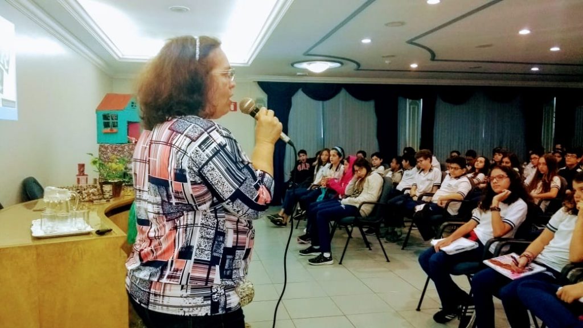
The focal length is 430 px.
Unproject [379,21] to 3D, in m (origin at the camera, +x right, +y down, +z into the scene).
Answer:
(0.92, -1.48, 4.51)

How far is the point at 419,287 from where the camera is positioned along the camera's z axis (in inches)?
141

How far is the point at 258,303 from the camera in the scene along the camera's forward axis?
10.6 ft

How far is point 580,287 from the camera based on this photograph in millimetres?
1885

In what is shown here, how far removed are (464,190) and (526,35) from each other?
7.20ft

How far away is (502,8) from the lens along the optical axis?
4.08 m

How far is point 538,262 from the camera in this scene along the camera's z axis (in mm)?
2385

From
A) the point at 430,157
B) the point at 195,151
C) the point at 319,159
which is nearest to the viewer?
the point at 195,151

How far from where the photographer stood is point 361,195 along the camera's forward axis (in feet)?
15.0

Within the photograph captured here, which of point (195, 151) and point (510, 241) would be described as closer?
point (195, 151)

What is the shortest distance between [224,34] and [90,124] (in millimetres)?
2229

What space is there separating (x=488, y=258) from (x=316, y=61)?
15.1 ft

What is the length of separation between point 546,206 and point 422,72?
408 centimetres

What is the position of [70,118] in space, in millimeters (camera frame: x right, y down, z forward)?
(-2597, -538, 5078)

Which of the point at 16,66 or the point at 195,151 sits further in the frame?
the point at 16,66

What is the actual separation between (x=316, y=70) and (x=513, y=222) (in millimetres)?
4636

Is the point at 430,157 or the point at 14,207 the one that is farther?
the point at 430,157

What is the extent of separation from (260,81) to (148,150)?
741 cm

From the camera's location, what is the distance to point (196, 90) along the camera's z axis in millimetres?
975

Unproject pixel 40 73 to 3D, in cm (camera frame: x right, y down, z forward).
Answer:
(-244, -88, 420)

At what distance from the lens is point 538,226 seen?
3928mm

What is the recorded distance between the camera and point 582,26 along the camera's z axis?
4.81 m

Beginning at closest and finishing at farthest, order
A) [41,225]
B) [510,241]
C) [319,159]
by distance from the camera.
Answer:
[41,225]
[510,241]
[319,159]
